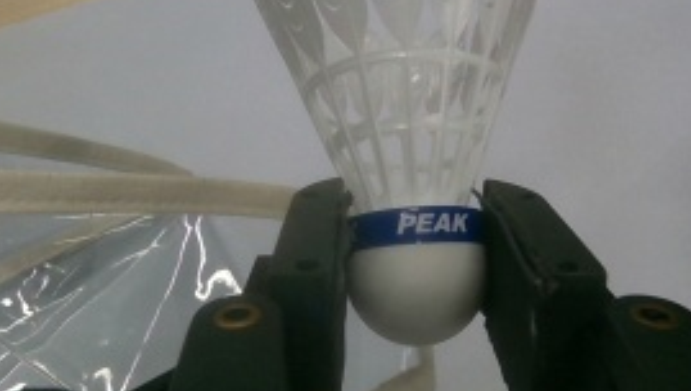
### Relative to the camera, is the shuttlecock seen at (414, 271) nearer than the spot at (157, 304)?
yes

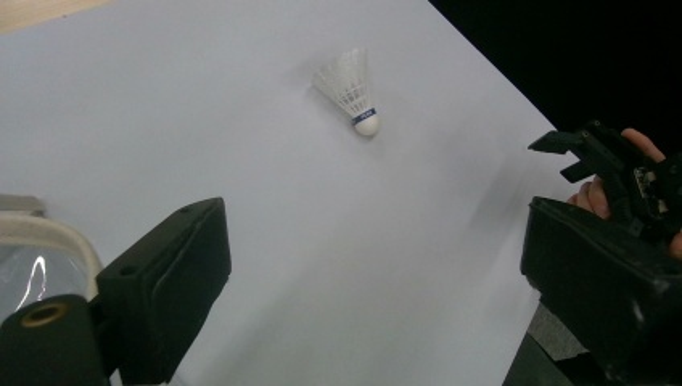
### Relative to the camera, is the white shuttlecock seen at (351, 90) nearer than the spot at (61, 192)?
no

